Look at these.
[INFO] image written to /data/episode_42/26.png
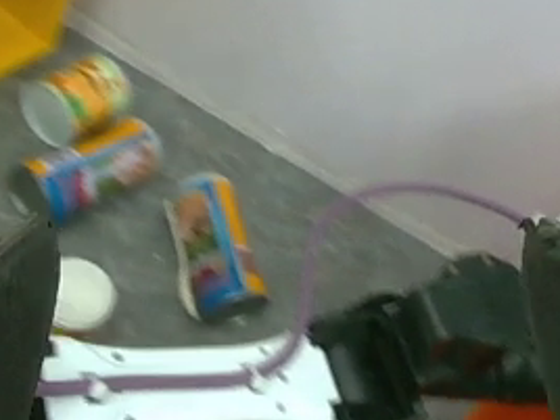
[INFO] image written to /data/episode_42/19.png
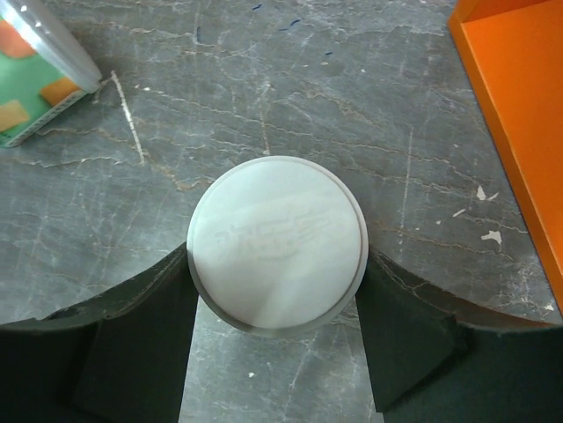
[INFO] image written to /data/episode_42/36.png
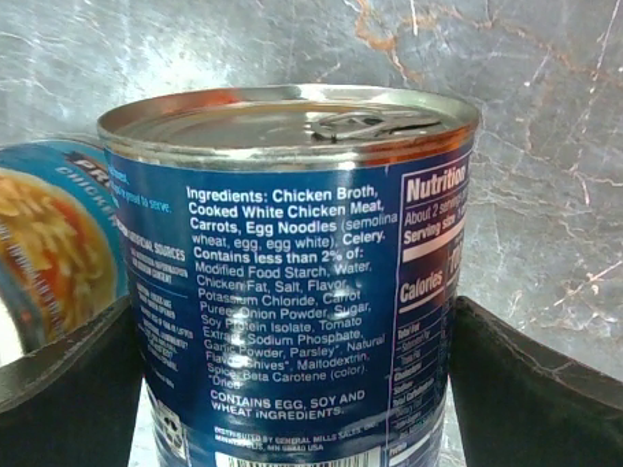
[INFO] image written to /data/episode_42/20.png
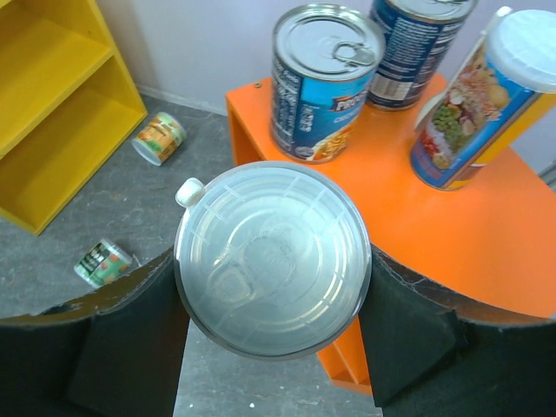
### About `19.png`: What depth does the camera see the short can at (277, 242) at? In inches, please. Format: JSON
{"answer_in": 4.7}

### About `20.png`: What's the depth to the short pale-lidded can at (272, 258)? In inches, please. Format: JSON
{"answer_in": 4.4}

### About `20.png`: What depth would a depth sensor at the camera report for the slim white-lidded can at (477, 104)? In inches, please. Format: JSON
{"answer_in": 9.7}

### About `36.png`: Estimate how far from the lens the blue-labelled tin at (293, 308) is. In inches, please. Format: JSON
{"answer_in": 3.9}

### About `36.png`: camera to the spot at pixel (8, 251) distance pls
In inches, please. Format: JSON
{"answer_in": 4.6}

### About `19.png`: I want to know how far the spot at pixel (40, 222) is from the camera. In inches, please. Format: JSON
{"answer_in": 8.2}

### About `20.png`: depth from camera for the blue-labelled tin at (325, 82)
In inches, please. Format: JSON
{"answer_in": 9.4}

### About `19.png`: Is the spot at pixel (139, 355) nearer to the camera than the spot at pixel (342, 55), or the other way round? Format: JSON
{"answer": "spot at pixel (139, 355)"}

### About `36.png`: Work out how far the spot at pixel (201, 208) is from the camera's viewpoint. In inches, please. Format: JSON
{"answer_in": 3.7}

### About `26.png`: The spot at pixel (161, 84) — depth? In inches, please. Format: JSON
{"answer_in": 38.7}

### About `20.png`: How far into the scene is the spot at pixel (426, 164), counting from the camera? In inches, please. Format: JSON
{"answer_in": 12.5}

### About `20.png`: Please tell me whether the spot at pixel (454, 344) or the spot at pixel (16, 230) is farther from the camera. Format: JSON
{"answer": "spot at pixel (16, 230)"}

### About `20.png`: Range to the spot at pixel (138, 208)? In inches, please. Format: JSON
{"answer_in": 26.9}

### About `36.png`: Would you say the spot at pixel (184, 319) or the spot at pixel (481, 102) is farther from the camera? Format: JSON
{"answer": "spot at pixel (481, 102)"}

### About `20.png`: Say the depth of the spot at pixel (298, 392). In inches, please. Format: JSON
{"answer_in": 22.0}

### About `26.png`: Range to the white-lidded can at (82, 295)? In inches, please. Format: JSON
{"answer_in": 27.6}

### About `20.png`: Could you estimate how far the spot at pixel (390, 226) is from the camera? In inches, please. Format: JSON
{"answer_in": 12.4}

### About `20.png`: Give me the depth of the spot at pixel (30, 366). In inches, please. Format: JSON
{"answer_in": 2.0}

